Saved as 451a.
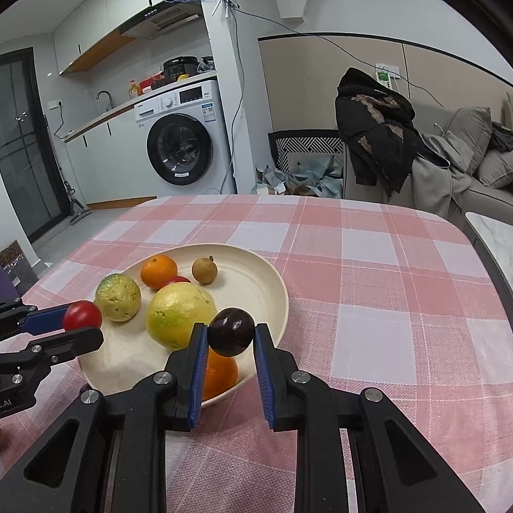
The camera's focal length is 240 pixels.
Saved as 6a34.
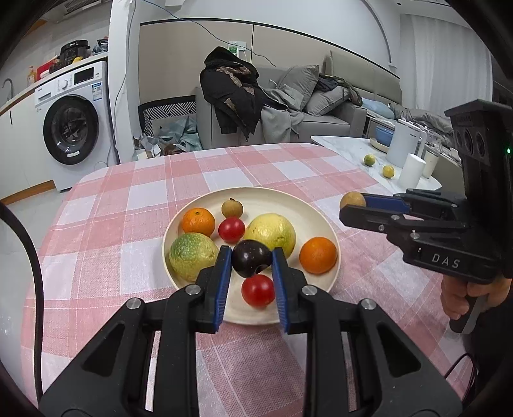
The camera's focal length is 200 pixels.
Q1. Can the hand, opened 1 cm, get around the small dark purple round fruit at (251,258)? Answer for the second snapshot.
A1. Nope.

